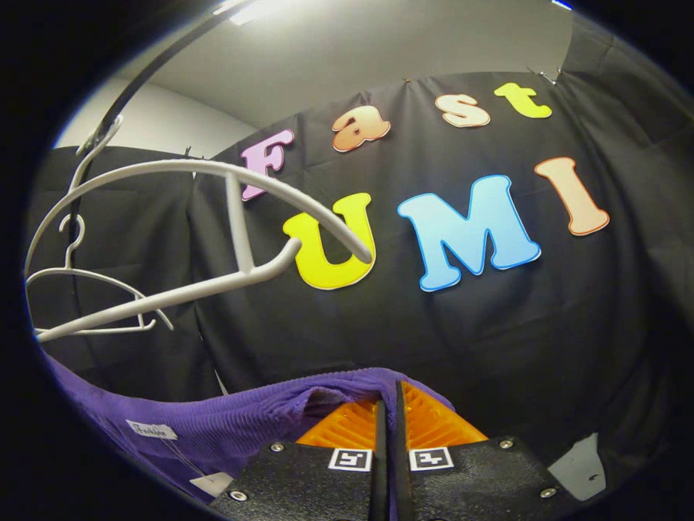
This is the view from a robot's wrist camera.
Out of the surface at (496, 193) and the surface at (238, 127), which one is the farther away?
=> surface at (238, 127)
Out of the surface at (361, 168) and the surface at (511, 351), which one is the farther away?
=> surface at (361, 168)
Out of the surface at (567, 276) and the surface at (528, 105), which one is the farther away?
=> surface at (528, 105)
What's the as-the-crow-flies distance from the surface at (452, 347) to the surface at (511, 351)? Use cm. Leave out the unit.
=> 16.2
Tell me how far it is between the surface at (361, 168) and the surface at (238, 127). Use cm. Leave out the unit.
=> 239.6
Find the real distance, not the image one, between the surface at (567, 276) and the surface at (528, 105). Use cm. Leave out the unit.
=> 73.9
